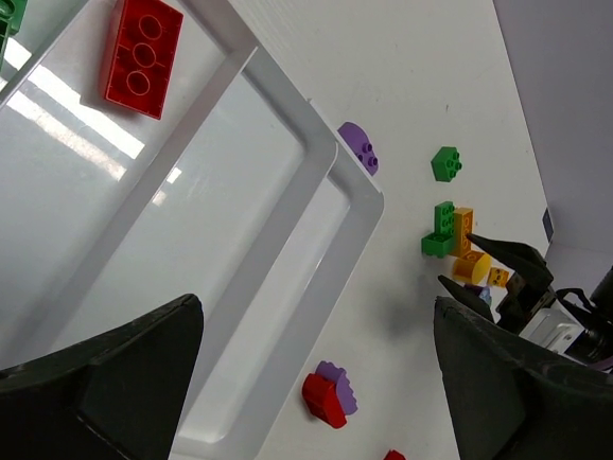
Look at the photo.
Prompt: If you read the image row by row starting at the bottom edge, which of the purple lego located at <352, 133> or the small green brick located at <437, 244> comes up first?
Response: The small green brick

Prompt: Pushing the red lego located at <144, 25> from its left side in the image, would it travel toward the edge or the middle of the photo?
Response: The middle

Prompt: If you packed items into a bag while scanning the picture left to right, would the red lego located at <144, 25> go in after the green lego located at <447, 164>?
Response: No

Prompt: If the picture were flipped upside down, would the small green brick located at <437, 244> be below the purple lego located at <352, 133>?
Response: No

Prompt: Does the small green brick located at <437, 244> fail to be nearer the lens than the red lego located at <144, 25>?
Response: Yes

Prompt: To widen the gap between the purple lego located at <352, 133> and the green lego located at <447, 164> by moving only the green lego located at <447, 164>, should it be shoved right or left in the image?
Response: Right

